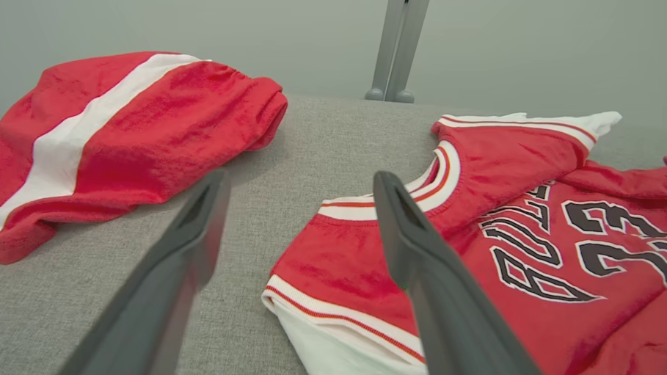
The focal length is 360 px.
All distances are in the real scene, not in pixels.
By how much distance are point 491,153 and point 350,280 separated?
0.574ft

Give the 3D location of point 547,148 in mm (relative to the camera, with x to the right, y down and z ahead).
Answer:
(188, -35, 337)

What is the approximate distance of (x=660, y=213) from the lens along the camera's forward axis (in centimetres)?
33.3

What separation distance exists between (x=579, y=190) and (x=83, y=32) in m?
0.855

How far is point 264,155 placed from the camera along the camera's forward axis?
1.098ft

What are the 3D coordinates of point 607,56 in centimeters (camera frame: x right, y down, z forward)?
(56.3, -27.1, 77.1)

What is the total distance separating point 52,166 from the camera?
9.65 inches

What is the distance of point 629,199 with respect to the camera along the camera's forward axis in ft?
1.105

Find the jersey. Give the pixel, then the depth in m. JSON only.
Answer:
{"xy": [627, 322], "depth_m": 0.237}

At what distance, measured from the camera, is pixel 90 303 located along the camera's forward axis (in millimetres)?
209

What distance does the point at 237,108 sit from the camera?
28.7 centimetres

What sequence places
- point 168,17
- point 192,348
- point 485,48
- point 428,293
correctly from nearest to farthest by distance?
point 428,293, point 192,348, point 168,17, point 485,48

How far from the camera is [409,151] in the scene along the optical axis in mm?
368

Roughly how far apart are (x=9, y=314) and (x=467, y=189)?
32.1 centimetres

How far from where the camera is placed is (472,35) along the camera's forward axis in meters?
0.729

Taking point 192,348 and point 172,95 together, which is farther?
point 172,95

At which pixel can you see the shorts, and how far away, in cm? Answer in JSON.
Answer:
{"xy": [152, 130], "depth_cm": 25.4}

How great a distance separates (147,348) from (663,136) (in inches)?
25.00

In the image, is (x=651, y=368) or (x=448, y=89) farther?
(x=448, y=89)
